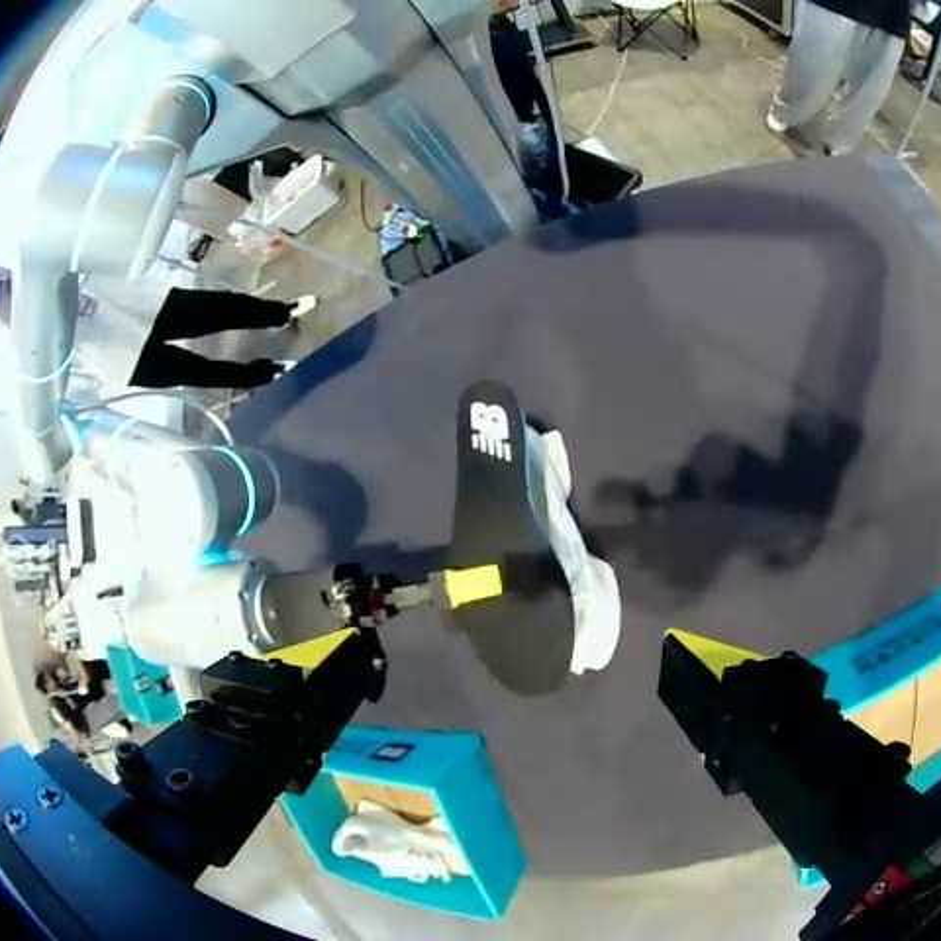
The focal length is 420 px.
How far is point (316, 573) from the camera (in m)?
0.279
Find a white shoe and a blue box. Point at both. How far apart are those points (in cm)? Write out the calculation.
White shoe: pixel (593, 583), depth ~ 41.4 cm
Blue box: pixel (445, 765), depth ~ 42.1 cm
Gap across the image ~ 29.7 cm
Depth gap = 42.1 - 41.4 = 0.7 cm
Straight-line distance = sqrt(gap across the image**2 + depth gap**2) = sqrt(29.7**2 + 0.7**2) = 29.7 cm
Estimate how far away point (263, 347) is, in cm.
177.1
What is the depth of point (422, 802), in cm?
52.8
